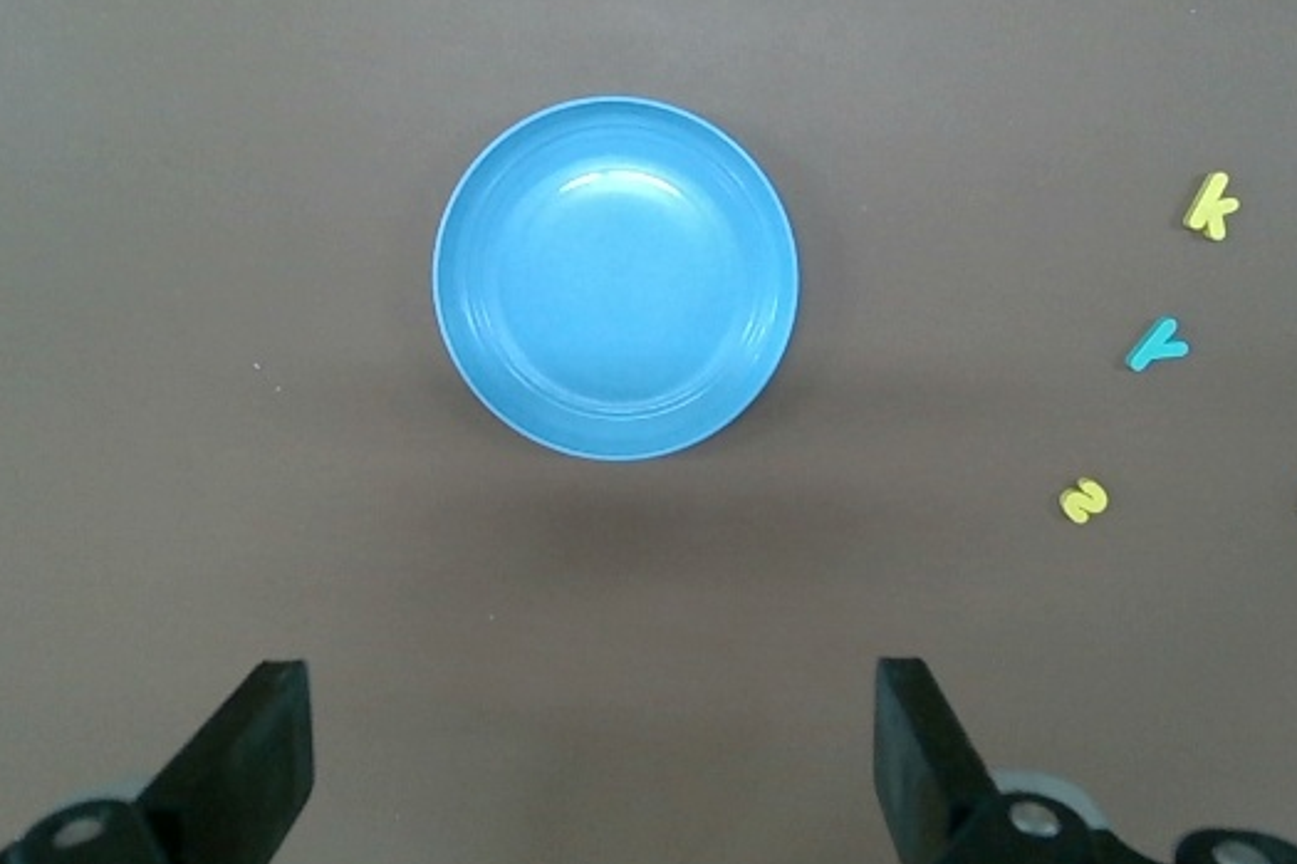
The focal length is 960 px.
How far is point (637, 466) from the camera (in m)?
0.559
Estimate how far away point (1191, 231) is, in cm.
53.3
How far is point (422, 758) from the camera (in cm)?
58.8
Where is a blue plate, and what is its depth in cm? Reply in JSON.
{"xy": [617, 251], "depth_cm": 53.7}
